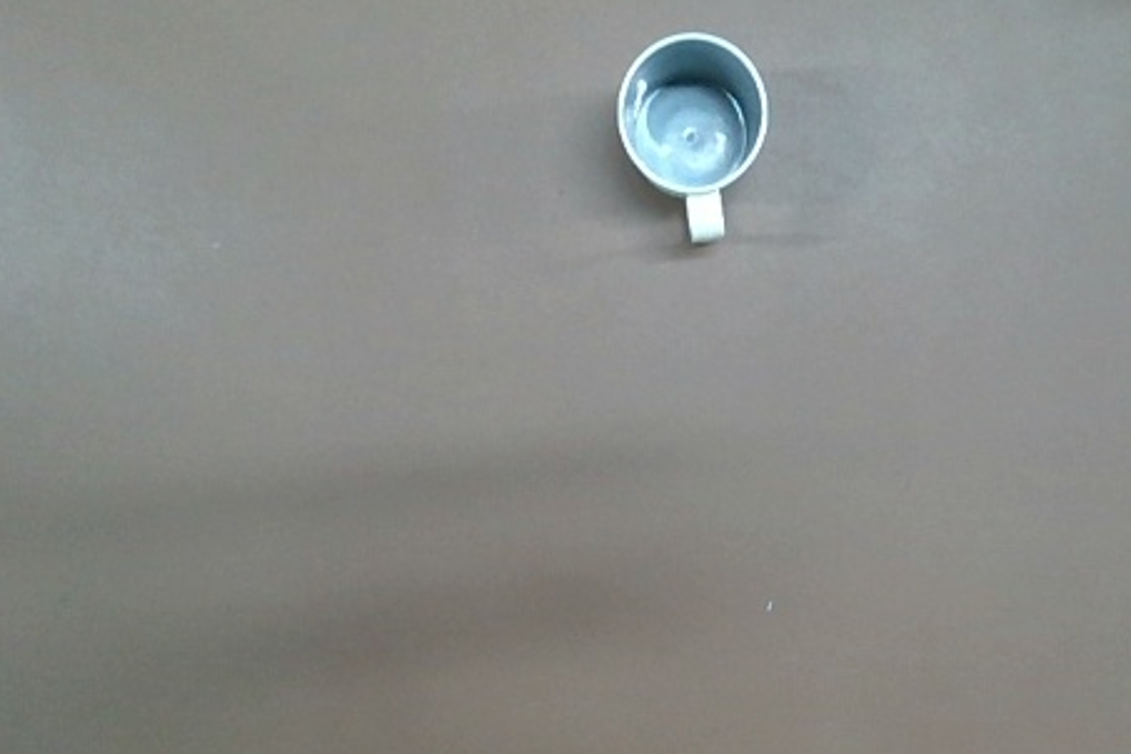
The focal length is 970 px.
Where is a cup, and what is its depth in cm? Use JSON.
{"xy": [690, 106], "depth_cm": 60.1}
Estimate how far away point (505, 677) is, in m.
0.694
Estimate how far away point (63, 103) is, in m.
0.615
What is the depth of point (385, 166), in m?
0.623
